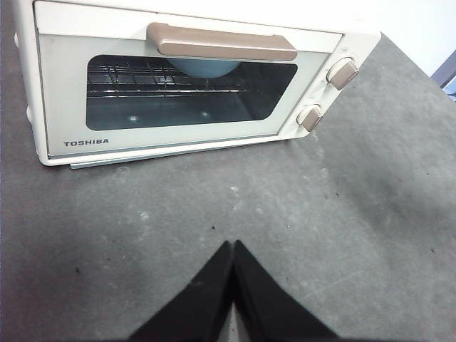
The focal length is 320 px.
the knob at (344,70) offset from gripper (L/R)	Right: 0.132m.
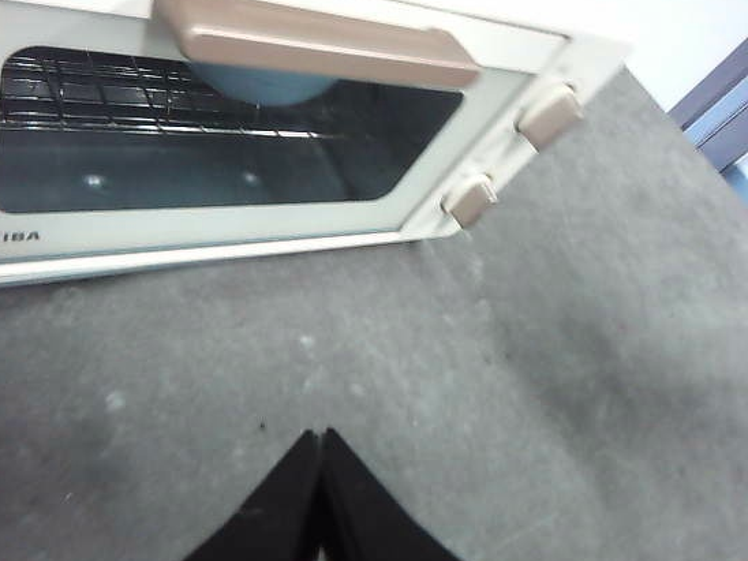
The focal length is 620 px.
the handle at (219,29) offset from gripper (L/R)	Left: 0.033m.
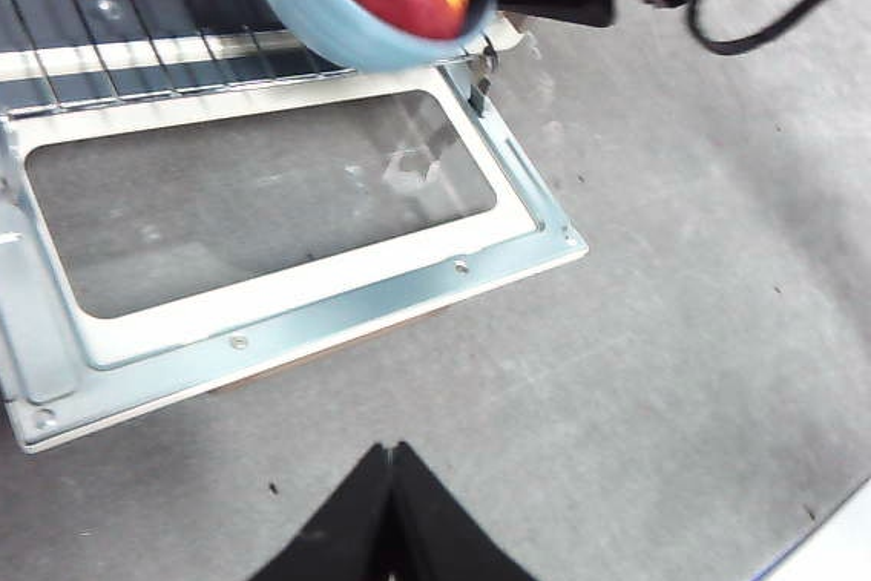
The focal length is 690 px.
the oven offset from gripper (L/R)	Left: 0.107m.
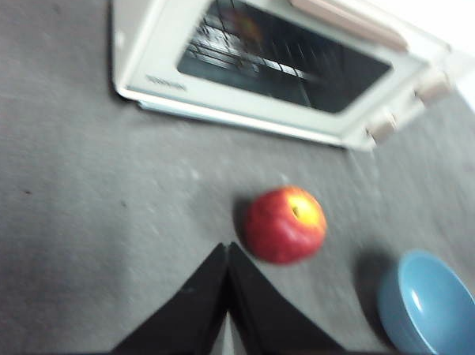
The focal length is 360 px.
the blue bowl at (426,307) offset from gripper (L/R)	Right: 0.228m.
